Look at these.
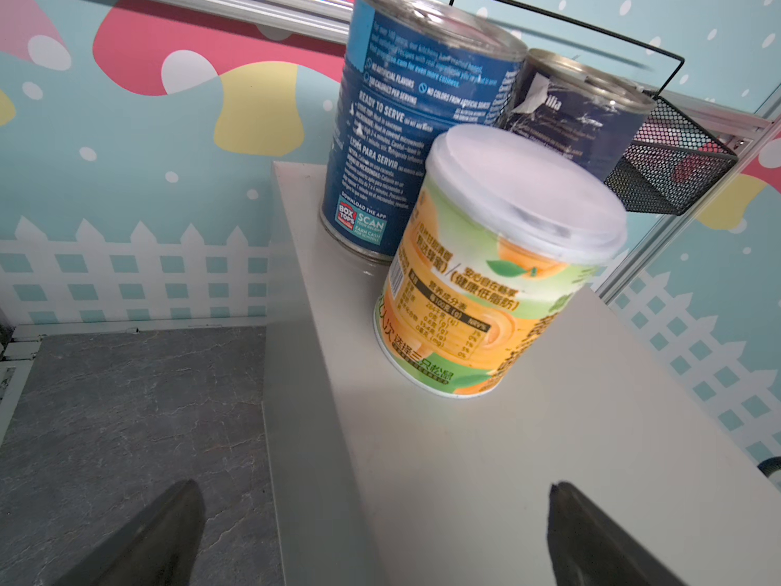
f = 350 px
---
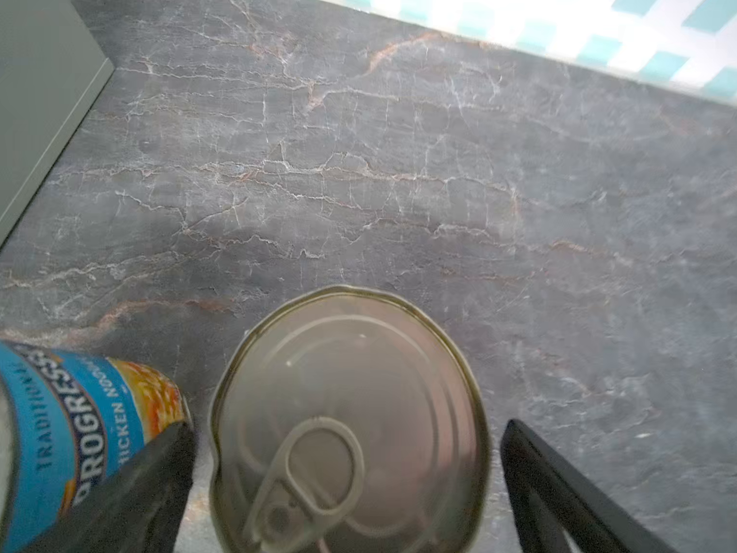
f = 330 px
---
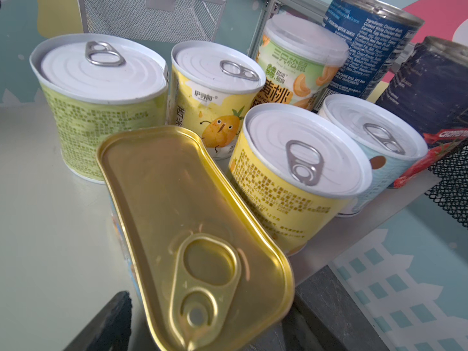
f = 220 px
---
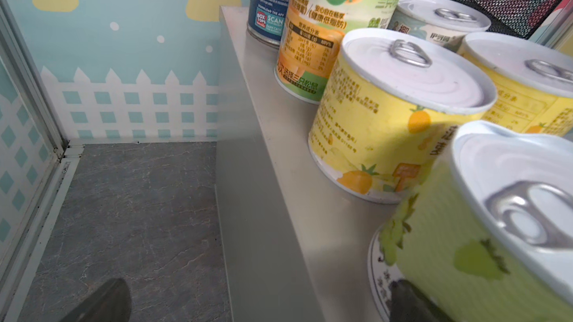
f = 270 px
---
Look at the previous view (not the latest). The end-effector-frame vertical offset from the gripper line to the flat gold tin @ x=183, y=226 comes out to 3.4cm up.
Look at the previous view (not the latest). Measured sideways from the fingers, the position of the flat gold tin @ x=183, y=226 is 0.8cm left.
